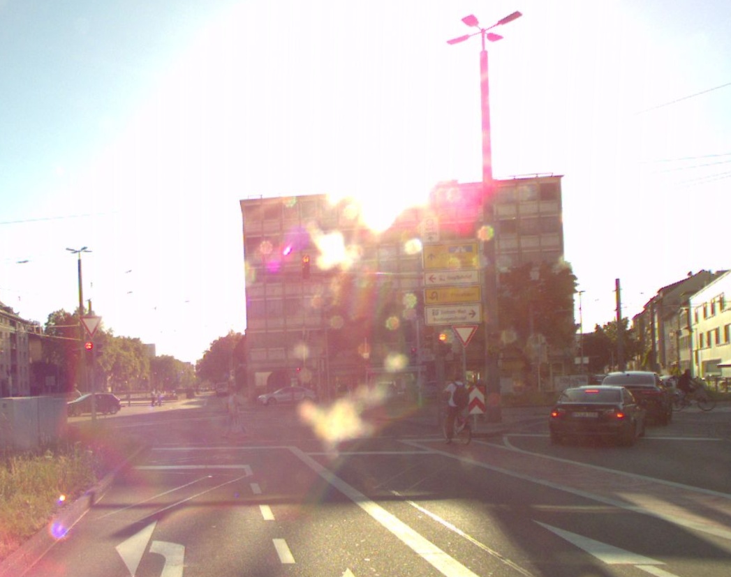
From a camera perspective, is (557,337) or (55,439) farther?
(557,337)

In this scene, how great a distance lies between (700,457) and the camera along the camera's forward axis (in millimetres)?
15545

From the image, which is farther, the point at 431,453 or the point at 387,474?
the point at 431,453

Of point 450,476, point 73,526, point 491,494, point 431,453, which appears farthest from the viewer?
point 431,453

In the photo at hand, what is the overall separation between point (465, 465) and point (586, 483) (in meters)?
2.57

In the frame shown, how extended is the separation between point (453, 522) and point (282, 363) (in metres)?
58.5

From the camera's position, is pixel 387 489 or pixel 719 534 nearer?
pixel 719 534

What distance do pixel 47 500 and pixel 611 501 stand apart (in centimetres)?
718

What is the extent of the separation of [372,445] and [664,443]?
674 cm

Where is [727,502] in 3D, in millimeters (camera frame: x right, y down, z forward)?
(4362, 2748, 9939)

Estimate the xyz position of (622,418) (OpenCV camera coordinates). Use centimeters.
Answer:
(547, 299, 1733)

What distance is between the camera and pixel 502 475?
39.7 ft

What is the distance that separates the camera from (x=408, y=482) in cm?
1097

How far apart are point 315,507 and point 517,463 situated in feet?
20.7

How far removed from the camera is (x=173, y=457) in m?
14.2

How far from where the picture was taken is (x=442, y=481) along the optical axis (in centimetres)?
1124

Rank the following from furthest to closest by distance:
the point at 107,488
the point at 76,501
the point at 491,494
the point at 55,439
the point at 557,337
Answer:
the point at 557,337
the point at 55,439
the point at 491,494
the point at 107,488
the point at 76,501

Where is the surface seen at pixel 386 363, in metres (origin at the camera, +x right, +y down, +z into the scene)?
(1.41, 6.96, 66.75)

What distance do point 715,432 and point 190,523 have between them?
18.5 metres

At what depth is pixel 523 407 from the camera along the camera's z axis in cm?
3578

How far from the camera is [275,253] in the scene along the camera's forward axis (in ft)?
219

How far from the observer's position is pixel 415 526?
7.49 metres

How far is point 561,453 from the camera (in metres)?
16.0
